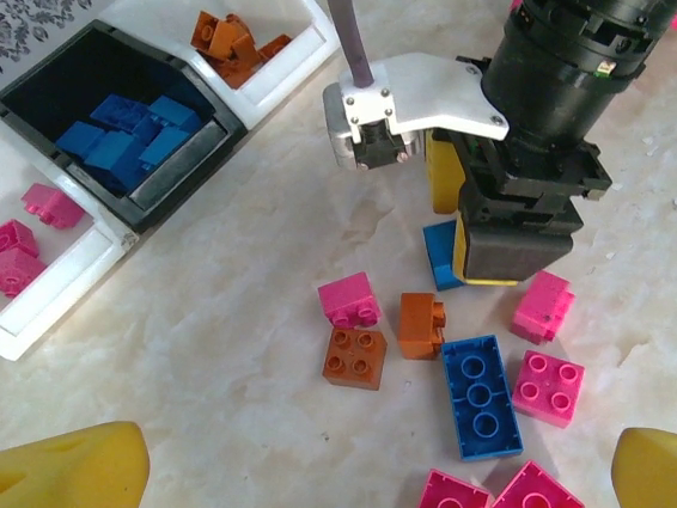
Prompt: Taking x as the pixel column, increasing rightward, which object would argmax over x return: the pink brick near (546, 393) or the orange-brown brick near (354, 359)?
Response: the pink brick

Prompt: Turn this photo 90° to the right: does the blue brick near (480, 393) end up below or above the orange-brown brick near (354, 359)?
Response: below

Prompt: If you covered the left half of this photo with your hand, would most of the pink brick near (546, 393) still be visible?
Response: yes

